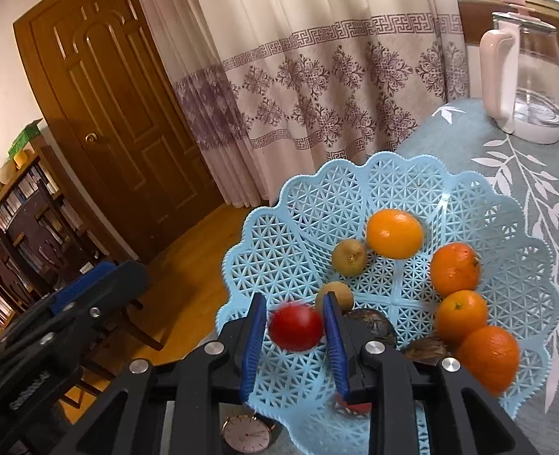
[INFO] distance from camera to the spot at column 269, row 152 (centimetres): 118.3
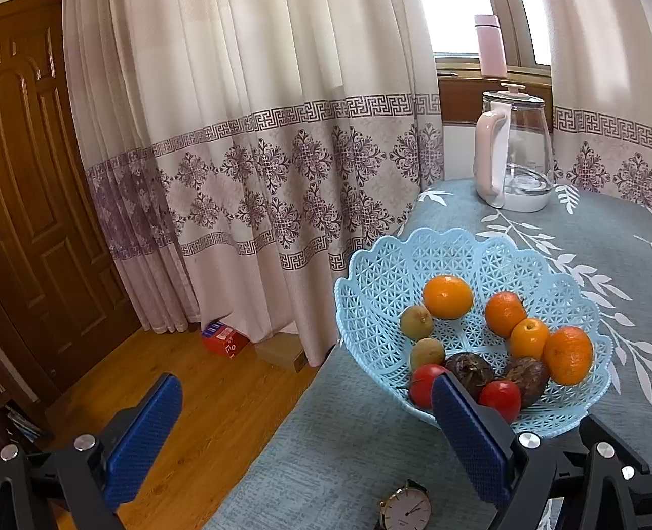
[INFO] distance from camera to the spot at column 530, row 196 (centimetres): 41.9
